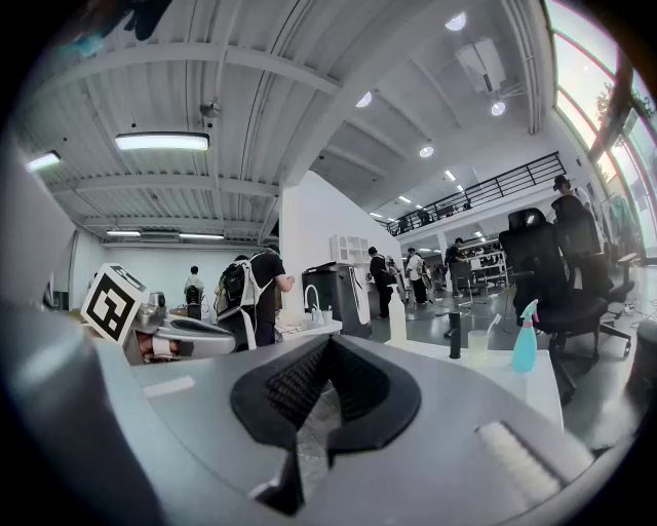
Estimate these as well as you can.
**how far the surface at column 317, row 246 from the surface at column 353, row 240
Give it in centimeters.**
93.5 centimeters

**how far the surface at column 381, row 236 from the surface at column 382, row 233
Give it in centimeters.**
15.1 centimeters

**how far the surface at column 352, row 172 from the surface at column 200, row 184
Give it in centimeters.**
592.3 centimeters

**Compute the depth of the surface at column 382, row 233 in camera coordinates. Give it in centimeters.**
452.6 centimeters

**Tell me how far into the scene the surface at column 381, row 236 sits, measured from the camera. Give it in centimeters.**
444.1 centimeters

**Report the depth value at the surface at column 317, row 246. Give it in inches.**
124.5 inches

